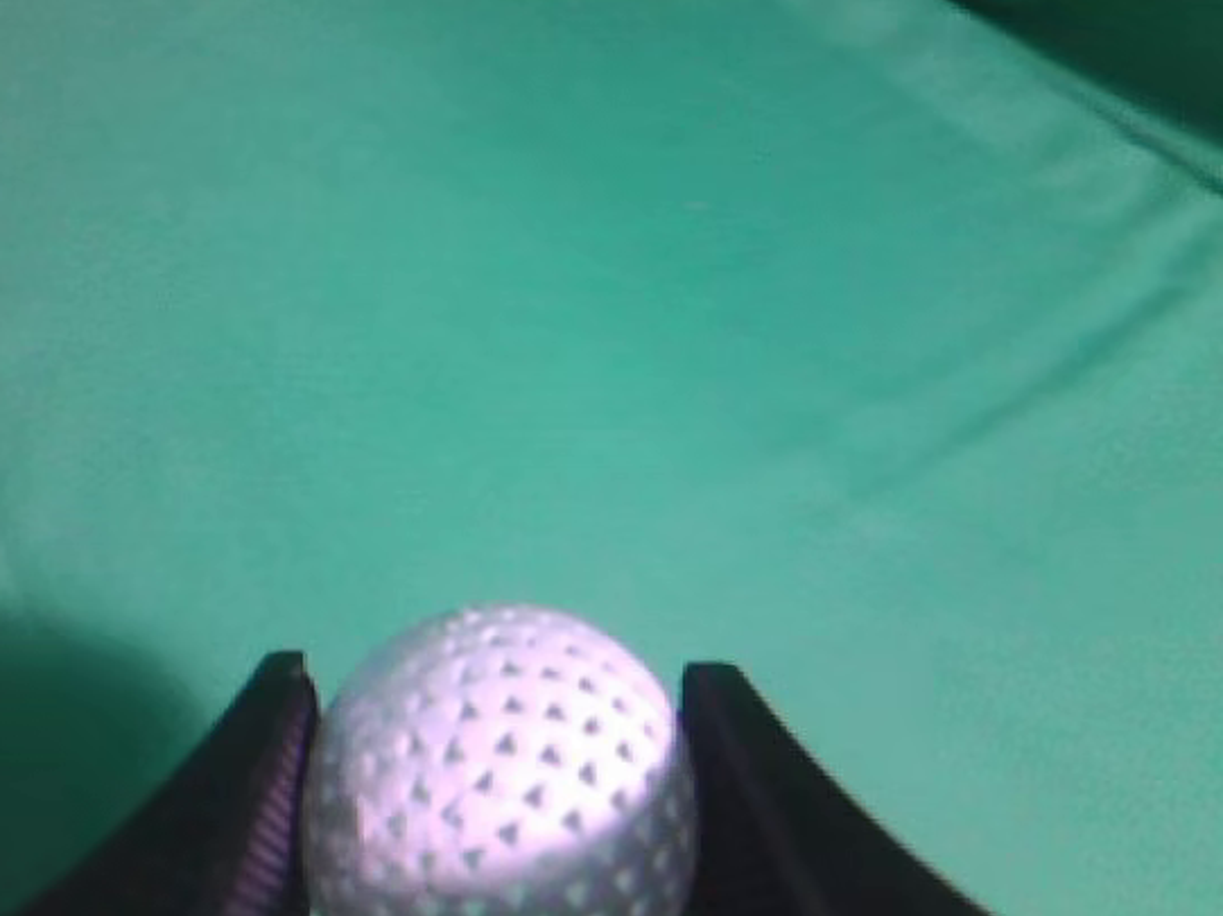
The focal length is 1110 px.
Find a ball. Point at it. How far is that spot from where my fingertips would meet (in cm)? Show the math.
Where the fingertips would meet: at (493, 646), depth: about 12.1 cm
Ball: at (502, 788), depth: about 9.5 cm
Ahead = object depth - fingertip depth = 9.5 - 12.1 = -2.6 cm
Right of the fingertips: about 0.1 cm
Down from the fingertips: about 0.6 cm
Straight-line distance = sqrt(ahead^2 + right^2 + down^2) = sqrt((-2.6)^2 + 0.1^2 + 0.6^2) = 2.7 cm
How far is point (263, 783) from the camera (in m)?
0.088
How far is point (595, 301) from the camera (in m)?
0.317
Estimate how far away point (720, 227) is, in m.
0.338
